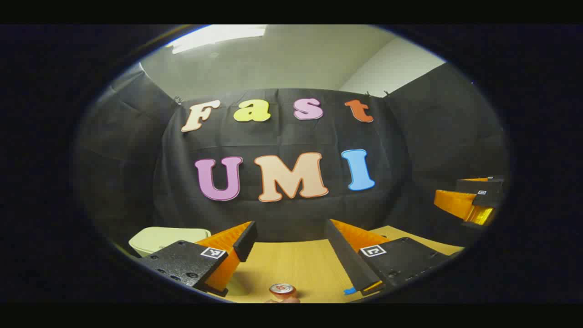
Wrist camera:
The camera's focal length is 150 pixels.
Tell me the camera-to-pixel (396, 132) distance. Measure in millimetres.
approximately 753 millimetres
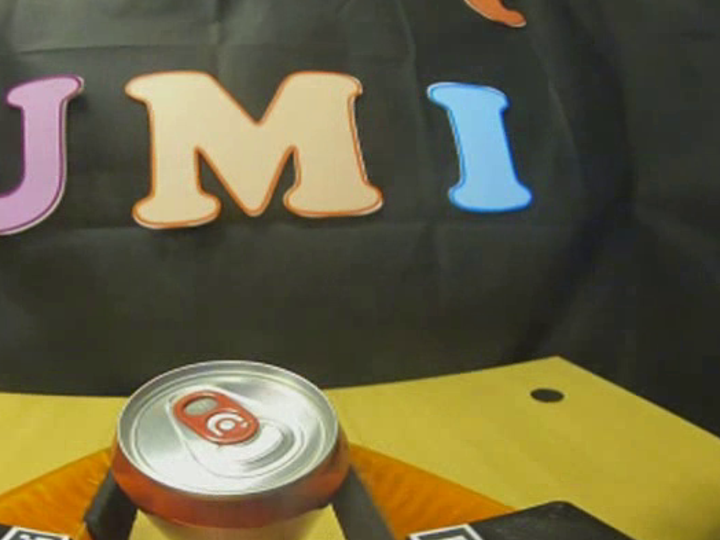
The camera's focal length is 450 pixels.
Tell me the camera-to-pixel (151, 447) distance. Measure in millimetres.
approximately 99 millimetres
